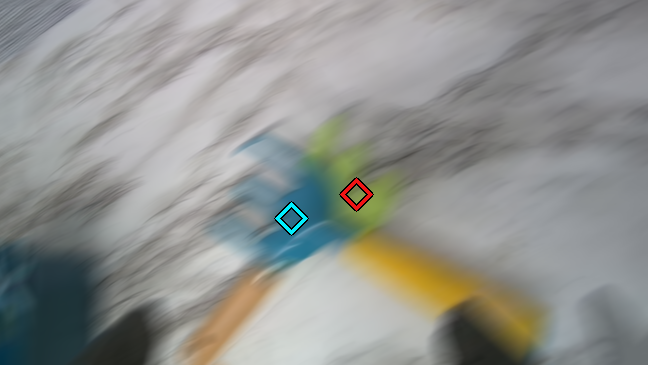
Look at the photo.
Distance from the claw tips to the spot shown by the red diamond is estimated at 128 millimeters.
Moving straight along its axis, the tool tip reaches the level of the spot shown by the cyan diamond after 109 millimeters.
